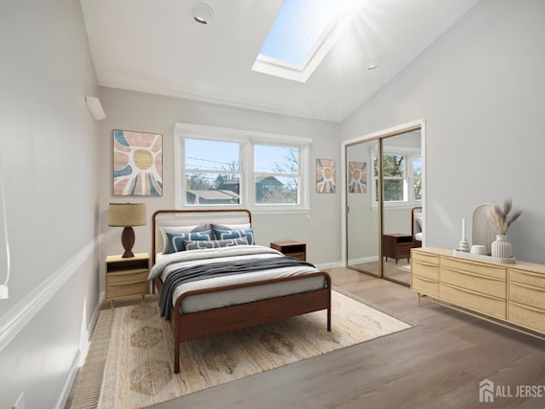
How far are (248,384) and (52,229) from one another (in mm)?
1566

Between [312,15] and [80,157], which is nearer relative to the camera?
[80,157]

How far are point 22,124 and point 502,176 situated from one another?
3.86m

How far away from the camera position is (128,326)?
270cm

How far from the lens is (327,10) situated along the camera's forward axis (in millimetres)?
3238

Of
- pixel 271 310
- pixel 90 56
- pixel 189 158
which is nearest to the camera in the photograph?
pixel 271 310

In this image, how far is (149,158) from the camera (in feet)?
12.0

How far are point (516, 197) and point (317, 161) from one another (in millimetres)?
2772

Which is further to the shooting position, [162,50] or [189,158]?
[189,158]

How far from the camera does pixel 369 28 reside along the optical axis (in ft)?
10.8

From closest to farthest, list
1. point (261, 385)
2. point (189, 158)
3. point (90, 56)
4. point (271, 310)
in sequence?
point (261, 385), point (271, 310), point (90, 56), point (189, 158)

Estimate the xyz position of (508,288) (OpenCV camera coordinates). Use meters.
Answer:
(2.09, 0.75, 2.40)

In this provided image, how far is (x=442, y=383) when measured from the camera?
184 centimetres

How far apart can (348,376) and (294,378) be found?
0.38m

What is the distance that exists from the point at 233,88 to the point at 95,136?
186 cm

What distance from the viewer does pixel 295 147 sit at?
188 inches

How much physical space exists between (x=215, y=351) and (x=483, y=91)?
12.5 feet

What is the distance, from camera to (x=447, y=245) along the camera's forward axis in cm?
334

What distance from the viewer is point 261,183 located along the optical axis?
4.50 metres

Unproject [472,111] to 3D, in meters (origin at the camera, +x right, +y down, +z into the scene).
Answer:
(2.28, -1.06, 3.08)

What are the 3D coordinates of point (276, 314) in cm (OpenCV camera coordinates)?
(3, 95, 235)

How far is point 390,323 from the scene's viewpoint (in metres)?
2.74

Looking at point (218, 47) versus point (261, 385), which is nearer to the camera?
point (261, 385)
